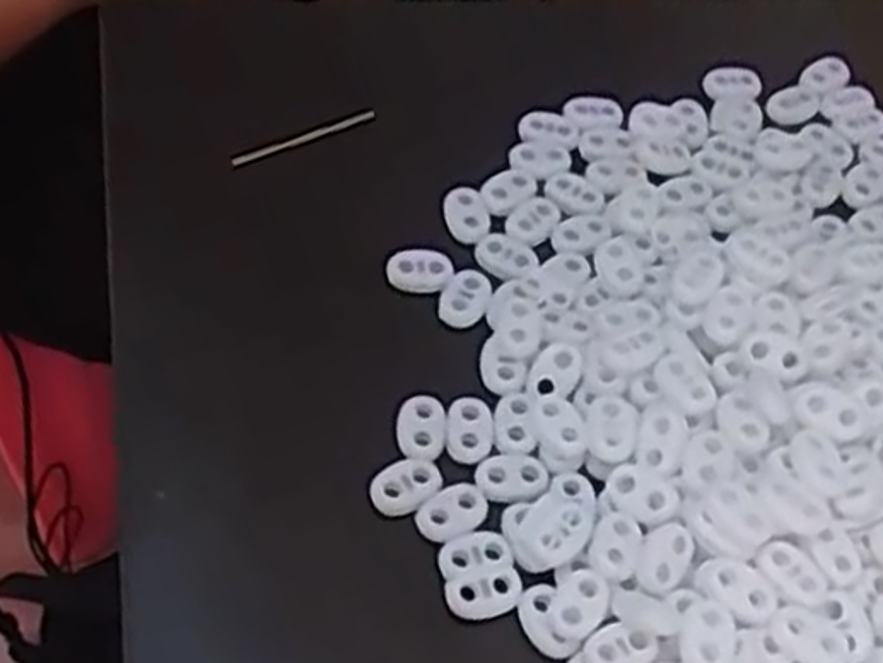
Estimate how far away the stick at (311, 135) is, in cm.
43.6
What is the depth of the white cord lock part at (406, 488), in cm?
36.3
